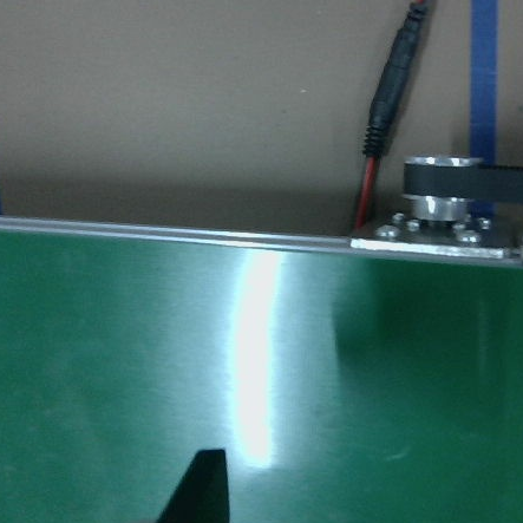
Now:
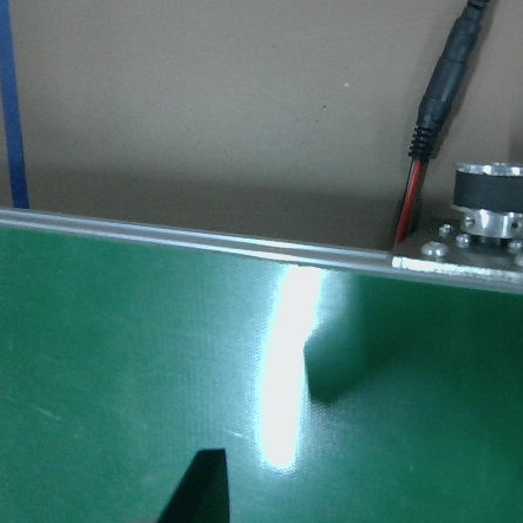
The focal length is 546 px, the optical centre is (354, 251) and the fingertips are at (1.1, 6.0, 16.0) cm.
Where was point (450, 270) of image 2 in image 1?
[401, 248]
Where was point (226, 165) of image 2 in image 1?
[195, 168]
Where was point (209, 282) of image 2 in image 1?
[191, 272]
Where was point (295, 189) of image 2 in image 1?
[261, 187]
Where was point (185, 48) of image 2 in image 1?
[150, 62]
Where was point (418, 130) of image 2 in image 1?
[370, 130]
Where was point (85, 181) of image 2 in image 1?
[58, 188]
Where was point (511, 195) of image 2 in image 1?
[454, 182]
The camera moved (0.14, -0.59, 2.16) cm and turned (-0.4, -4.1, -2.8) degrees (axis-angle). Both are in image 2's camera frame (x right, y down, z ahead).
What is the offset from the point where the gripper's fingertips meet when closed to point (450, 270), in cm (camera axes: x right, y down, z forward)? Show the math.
Same point in image 1: (401, 248)
Lens distortion: small
With the camera's turn undone = (401, 248) rotated by (0.4, 4.1, 2.8) degrees = (441, 247)
Disparity in y = 247 − 270 = -23 px
Pixels from centre = 247 − 251 = -4 px
Depth = (focal length × move down − pixels from centre × move ahead) ÷ disparity = (546 × (-0.59) − (-4) × 2.16) ÷ (-23) = (-322.14 − (-8.64)) ÷ (-23) = -313.5 ÷ (-23) = 13.6 cm
Right of the camera = (x − centre x) × depth ÷ focal length = (450 − 354) × 13.6 ÷ 546 = 2.4 cm
Down from the camera = (y − centre y) × depth ÷ focal length = (270 − 251) × 13.6 ÷ 546 = 0.5 cm
Offset = (right, down, depth) − fingertips = (2.4, 0.5, 13.6) − (1.1, 6.0, 16.0) = (1.3, -5.5, -2.4) cm
If I closed now, would that point be between the fingertips? no
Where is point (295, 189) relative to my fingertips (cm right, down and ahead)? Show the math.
Same point in image 1: (261, 187)
Lens distortion: small
With the camera's turn undone = (261, 187) rotated by (0.4, 4.1, 2.8) degrees = (304, 180)
Disparity in x = 304 − 295 = 9 px, too small to triangulate
Depth ≈ 22.4 cm
Right of the camera = (x − centre x) × depth ÷ focal length = (295 − 354) × 22.4 ÷ 546 = -2.4 cm
Down from the camera = (y − centre y) × depth ÷ focal length = (189 − 251) × 22.4 ÷ 546 = -2.5 cm
Offset = (right, down, depth) − fingertips = (-2.4, -2.5, 22.4) − (1.1, 6.0, 16.0) = (-3.5, -8.5, 6.4) cm
If I closed now, would that point be between the fingertips? no
